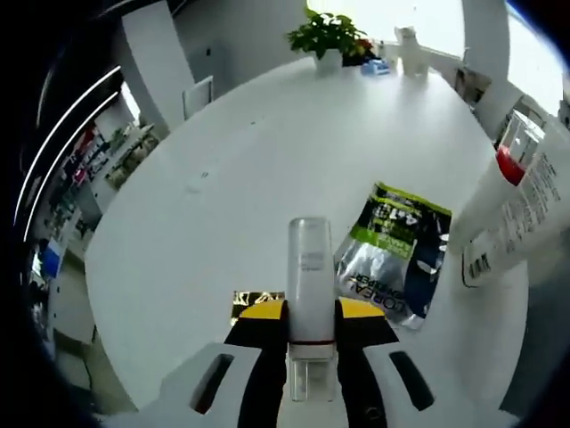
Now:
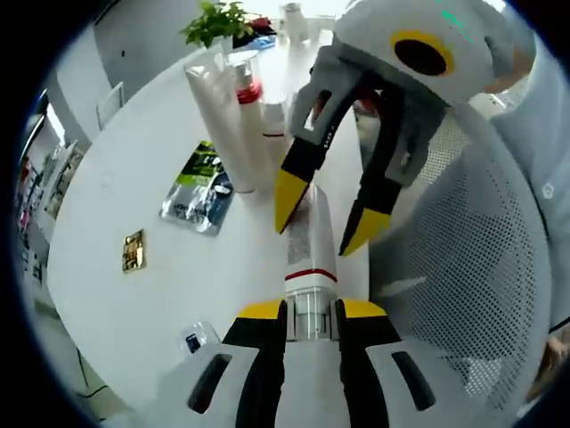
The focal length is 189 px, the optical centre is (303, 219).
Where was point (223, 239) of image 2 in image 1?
[425, 335]
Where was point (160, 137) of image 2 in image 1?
[293, 151]
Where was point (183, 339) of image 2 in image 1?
out of view
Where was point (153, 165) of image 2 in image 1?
[290, 189]
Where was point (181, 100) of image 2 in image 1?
[307, 110]
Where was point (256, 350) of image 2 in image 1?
on the gripper
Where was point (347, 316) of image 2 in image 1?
on the gripper
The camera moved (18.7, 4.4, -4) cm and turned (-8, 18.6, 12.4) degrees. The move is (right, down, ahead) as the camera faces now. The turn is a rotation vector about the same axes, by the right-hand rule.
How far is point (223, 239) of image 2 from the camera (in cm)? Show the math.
In image 1: (425, 335)
Lens distortion: too large to triangulate
Estimated depth ~ 21.6 cm
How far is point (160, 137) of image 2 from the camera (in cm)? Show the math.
In image 1: (293, 151)
Lens distortion: too large to triangulate
Estimated depth ~ 31.4 cm
